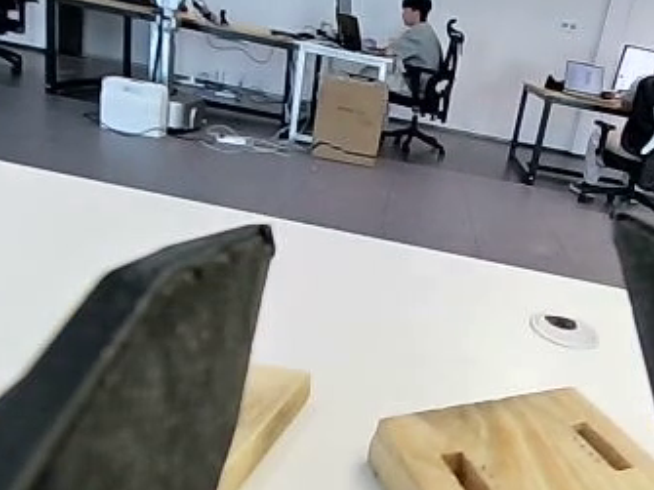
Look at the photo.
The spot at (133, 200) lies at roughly 63.8 cm from the camera.
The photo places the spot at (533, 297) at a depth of 55.7 cm.
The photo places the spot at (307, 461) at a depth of 30.9 cm.
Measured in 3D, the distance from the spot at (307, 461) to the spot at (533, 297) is 33.0 cm.
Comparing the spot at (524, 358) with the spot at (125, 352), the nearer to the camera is the spot at (125, 352).
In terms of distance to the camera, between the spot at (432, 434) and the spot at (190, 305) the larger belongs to the spot at (432, 434).
